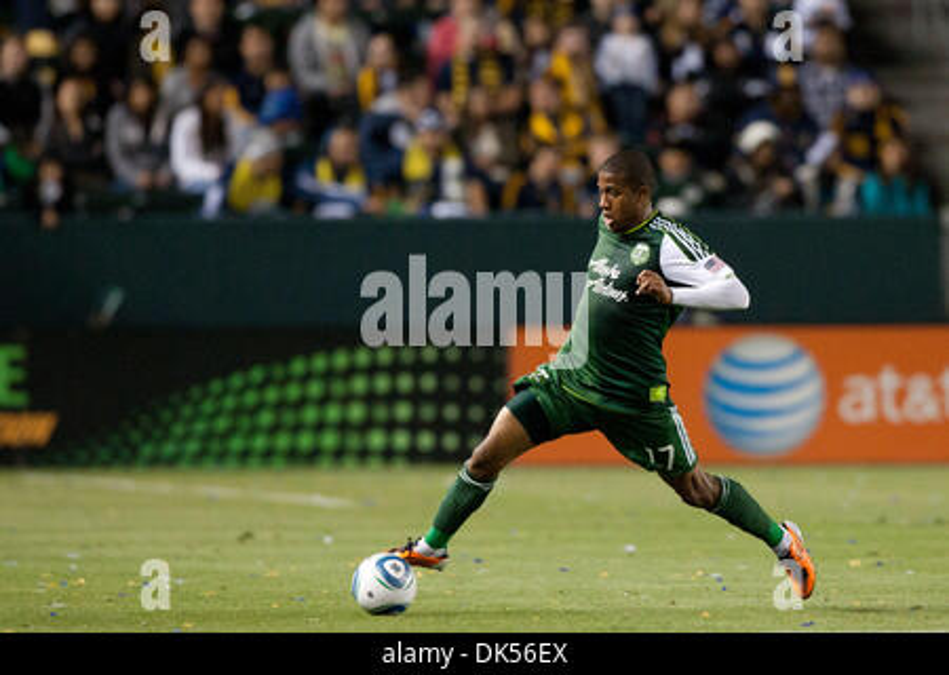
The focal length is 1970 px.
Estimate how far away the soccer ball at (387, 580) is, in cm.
871.1
